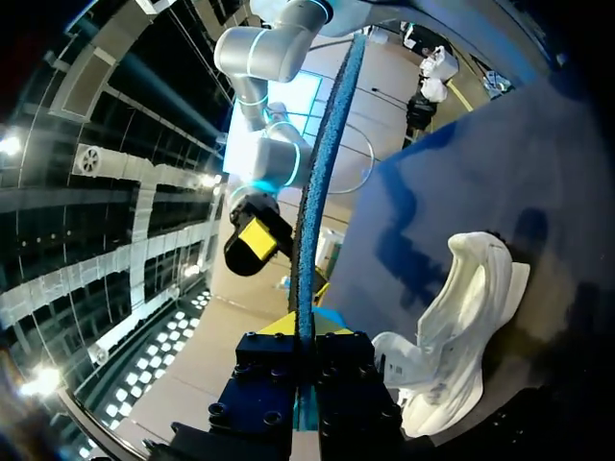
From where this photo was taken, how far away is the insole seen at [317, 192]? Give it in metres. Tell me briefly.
The insole seen at [317, 192] appears at a camera distance of 0.072 metres.
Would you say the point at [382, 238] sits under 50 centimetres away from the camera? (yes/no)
no
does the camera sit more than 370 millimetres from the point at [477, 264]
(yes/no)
no
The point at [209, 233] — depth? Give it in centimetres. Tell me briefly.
The estimated depth of the point at [209, 233] from the camera is 659.1 centimetres.
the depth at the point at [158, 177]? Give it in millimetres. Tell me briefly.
The point at [158, 177] has a depth from the camera of 4093 millimetres.
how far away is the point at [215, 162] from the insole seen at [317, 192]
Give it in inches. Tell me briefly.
The distance separating the insole seen at [317, 192] and the point at [215, 162] is roughly 278.3 inches.
